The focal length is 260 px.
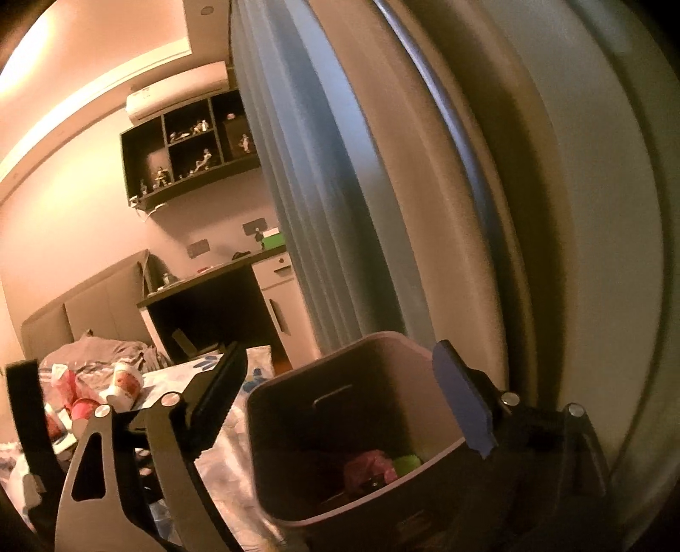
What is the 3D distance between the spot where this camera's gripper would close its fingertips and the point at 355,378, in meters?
0.263

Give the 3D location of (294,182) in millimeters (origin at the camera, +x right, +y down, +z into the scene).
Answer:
(-138, -301, 779)

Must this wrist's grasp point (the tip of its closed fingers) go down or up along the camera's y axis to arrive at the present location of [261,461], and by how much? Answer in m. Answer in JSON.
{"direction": "down", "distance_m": 0.135}

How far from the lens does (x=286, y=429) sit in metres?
0.329

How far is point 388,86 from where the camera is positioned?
0.924ft

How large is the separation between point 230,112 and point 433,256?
1825mm

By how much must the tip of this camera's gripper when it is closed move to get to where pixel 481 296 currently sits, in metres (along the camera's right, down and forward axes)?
(0.148, -0.018, 0.118)

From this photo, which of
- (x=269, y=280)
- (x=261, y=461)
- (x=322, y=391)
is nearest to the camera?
(x=261, y=461)

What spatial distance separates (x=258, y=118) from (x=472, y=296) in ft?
3.731

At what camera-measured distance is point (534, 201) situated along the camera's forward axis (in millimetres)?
222

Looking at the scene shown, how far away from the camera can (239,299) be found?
1.496m

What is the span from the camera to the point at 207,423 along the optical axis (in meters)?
0.071

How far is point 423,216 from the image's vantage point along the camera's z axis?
33.8 cm

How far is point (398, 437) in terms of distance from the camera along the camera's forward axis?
0.401 meters

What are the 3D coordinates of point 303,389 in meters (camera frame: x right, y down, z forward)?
(-0.050, 0.156, 0.345)

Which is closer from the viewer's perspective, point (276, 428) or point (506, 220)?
point (506, 220)

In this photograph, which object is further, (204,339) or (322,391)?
(204,339)

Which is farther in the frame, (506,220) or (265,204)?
(265,204)

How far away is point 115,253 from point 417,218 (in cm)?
210.3

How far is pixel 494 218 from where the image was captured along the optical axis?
221mm

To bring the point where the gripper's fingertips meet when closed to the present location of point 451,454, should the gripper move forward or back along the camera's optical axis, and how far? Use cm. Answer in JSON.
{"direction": "forward", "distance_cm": 2.2}

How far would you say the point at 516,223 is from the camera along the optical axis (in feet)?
0.726

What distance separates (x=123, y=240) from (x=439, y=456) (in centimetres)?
216.9

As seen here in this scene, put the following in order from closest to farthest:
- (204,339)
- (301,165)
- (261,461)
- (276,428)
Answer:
(261,461) < (276,428) < (301,165) < (204,339)

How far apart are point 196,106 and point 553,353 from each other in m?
2.108

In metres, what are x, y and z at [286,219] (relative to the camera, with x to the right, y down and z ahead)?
(-0.232, -0.261, 1.129)

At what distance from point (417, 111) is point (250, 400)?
0.387m
